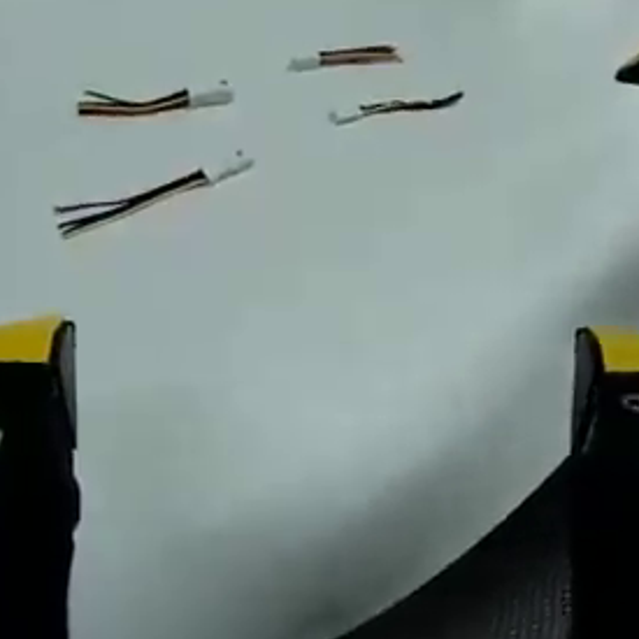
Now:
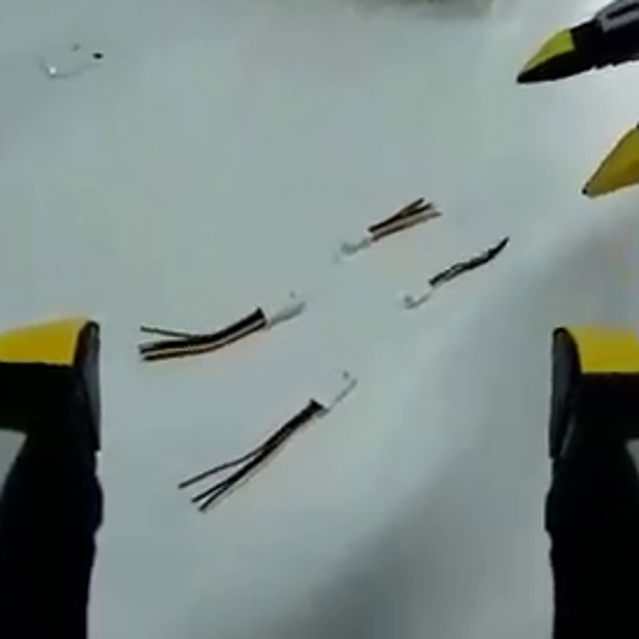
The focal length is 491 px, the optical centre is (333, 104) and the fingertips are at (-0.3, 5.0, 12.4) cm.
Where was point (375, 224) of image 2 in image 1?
[327, 50]
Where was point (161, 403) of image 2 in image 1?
[74, 147]
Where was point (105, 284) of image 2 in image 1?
[74, 61]
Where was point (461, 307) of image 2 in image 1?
[391, 137]
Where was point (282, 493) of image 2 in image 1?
[142, 239]
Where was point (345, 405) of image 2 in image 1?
[233, 182]
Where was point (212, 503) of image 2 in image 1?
[74, 232]
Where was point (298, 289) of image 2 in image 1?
[230, 79]
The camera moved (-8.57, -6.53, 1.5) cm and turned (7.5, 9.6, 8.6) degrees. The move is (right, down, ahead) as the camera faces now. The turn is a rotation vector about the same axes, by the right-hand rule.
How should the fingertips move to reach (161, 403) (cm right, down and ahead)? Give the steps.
Match in image 1: (74, 147)
Lens distortion: significant, but it mostly cancels in the depth
Without the rotation = (74, 147) rotated by (-7.5, -9.6, -8.6) degrees = (-35, 273)
Shift in x = -35 − 161 = -196 px
Pixels from centre = -35 − 333 = -368 px
Depth = (focal length × move right − pixels from centre × move ahead) ÷ shift = (491 × (-8.57) − (-368) × 1.5) ÷ (-196) = (-4207.87 − (-552)) ÷ (-196) = -3655.87 ÷ (-196) = 18.7 cm
Right of the camera ≈ -8.0 cm
Down from the camera ≈ 13.9 cm
From the fingertips = (right, down, depth) − fingertips = (-8.0, 13.9, 18.7) − (-0.3, 5.0, 12.4) = (-7.7, 8.9, 6.3) cm
If I closed now, would that point be between the fingertips? no
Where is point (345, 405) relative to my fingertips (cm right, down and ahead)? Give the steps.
Match in image 1: (233, 182)
Lens distortion: significant, but it mostly cancels in the depth
Without the rotation = (233, 182) rotated by (-7.5, -9.6, -8.6) degrees = (158, 277)
Shift in x = 158 − 345 = -187 px
Pixels from centre = 158 − 333 = -175 px
Depth = (focal length × move right − pixels from centre × move ahead) ÷ shift = (491 × (-8.57) − (-175) × 1.5) ÷ (-187) = (-4207.87 − (-262.5)) ÷ (-187) = -3945.37 ÷ (-187) = 21.1 cm
Right of the camera ≈ 0.6 cm
Down from the camera ≈ 15.0 cm
From the fingertips = (right, down, depth) − fingertips = (0.6, 15.0, 21.1) − (-0.3, 5.0, 12.4) = (0.9, 10.0, 8.7) cm
If I closed now, would that point be between the fingertips? no
